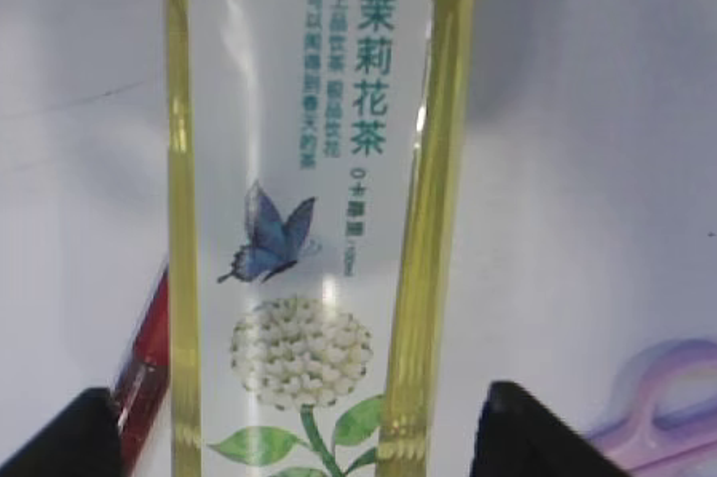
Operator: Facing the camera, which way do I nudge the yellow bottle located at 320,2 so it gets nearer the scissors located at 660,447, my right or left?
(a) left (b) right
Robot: a
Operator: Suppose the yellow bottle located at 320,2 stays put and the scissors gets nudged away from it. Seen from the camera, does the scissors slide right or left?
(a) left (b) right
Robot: b
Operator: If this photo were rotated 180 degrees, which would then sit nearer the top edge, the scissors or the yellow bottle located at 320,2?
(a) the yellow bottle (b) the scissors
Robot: b
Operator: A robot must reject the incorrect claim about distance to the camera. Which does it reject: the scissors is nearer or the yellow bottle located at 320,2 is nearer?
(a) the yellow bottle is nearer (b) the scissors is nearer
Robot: b
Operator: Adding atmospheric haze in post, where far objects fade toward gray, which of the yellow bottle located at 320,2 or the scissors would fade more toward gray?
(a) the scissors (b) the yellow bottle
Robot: a
